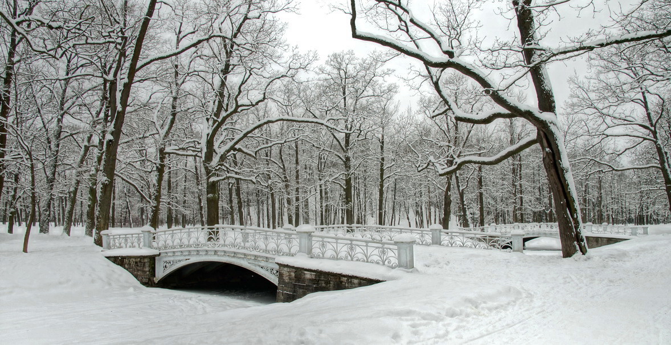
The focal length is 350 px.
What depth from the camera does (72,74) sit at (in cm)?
1402

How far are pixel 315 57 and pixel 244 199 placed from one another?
2682 centimetres

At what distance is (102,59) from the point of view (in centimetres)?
1595

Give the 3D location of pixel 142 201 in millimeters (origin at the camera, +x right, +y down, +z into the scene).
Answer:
(-19552, 2937, 35281)

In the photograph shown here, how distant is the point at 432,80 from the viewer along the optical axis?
1129 cm

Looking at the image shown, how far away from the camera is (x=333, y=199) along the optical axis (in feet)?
105

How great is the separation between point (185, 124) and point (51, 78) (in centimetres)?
582

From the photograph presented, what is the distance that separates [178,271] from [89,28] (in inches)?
400

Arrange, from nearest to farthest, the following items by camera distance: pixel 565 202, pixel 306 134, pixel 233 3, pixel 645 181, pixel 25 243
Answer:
1. pixel 565 202
2. pixel 25 243
3. pixel 233 3
4. pixel 306 134
5. pixel 645 181

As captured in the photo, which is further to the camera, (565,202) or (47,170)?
(47,170)

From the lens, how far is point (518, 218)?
89.1 feet

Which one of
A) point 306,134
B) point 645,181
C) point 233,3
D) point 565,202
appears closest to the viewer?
point 565,202

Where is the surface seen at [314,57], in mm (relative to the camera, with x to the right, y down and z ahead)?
(-952, -5242, 15977)

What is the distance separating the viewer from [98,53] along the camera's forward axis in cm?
1573

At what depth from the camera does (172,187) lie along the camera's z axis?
38594 mm

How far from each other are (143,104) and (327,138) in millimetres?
11147

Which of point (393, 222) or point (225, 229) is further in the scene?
point (393, 222)

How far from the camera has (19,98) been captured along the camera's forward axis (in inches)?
548

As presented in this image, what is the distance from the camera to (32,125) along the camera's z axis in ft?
50.4

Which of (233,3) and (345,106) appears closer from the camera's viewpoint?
(233,3)

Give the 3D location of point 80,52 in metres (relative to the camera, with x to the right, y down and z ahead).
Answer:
(-10.75, -5.06, 14.69)

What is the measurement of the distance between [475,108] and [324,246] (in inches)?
628

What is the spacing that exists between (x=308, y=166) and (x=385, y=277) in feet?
80.1
